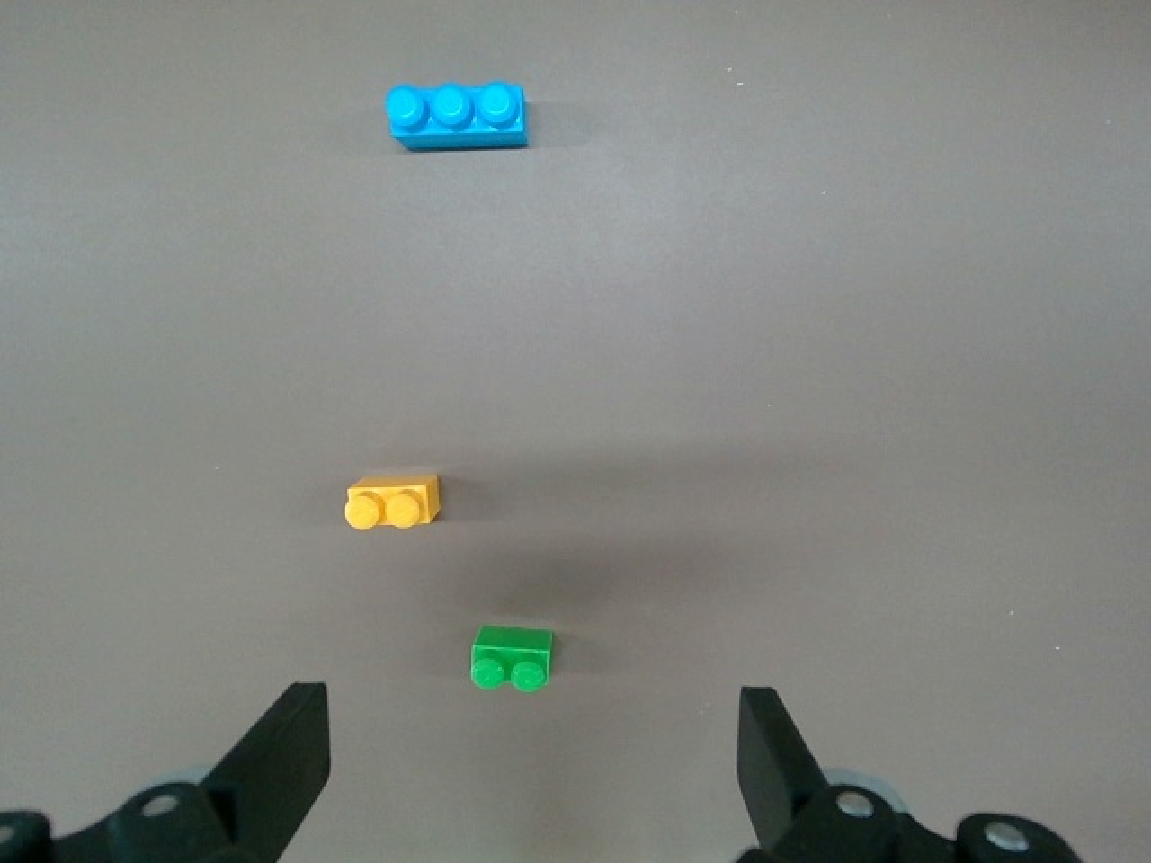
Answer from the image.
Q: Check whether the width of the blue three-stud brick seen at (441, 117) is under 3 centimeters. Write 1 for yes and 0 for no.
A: 0
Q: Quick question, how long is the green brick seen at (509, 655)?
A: 6.3 centimeters
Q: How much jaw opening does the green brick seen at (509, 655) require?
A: 4.3 centimeters
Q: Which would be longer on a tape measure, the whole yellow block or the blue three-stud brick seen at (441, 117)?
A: The blue three-stud brick
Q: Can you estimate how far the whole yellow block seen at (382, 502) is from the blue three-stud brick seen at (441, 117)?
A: 28.2 centimeters
